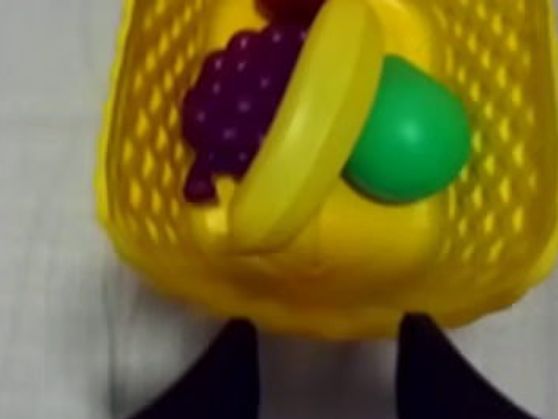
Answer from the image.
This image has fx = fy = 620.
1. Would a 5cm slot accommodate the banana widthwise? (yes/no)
yes
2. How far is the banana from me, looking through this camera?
The distance between the camera and the banana comes out to 25.4cm.
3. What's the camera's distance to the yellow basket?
The camera is separated from the yellow basket by 27.3cm.
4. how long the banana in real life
Measured end to end, the banana is approximately 12.4cm.
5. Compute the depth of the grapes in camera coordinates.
The grapes appear at a camera distance of 27.6cm.
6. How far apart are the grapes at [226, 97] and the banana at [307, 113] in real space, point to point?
The Euclidean distance from the grapes to the banana measures 4.6cm.
